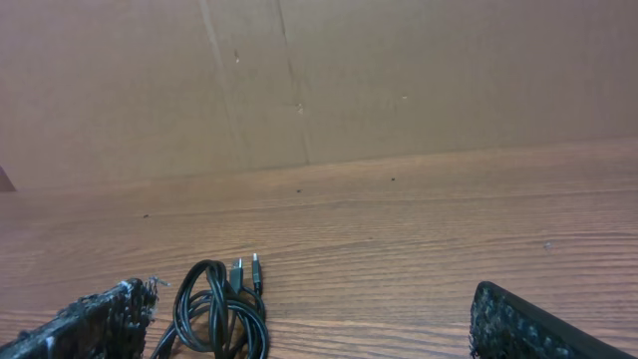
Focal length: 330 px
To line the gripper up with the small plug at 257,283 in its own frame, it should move 6.6 centimetres left and 18.1 centimetres down.
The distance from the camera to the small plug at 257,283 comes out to 35.4 centimetres.
